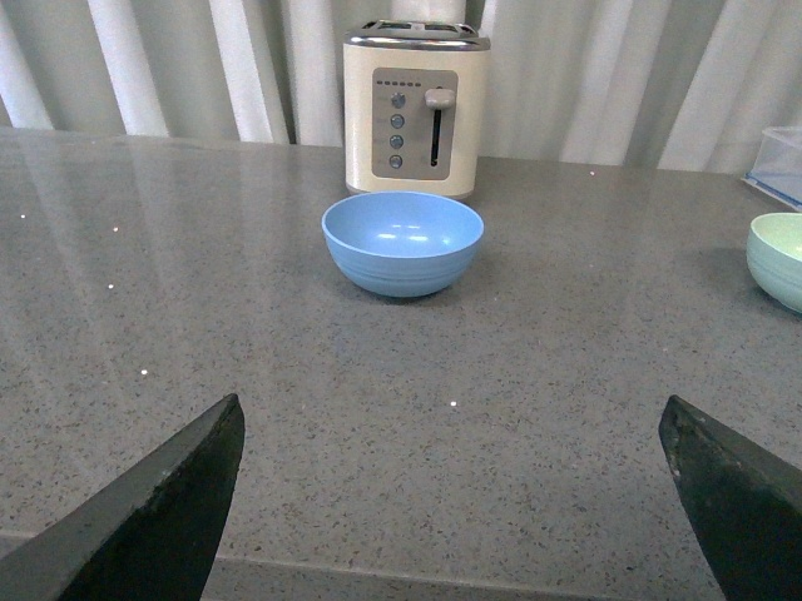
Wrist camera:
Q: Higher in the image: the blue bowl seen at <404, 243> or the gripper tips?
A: The blue bowl seen at <404, 243>.
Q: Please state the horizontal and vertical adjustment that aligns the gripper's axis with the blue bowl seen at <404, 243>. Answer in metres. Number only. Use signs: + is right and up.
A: [-0.005, -0.124]
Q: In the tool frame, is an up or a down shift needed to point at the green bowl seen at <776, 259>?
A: down
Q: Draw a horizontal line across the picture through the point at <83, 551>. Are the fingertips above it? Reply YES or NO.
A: YES.
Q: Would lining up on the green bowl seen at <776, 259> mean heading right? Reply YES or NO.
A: YES.
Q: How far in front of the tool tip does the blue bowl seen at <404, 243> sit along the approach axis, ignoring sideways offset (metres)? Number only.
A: 0.386
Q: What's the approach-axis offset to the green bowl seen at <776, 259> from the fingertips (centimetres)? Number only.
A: 29.6
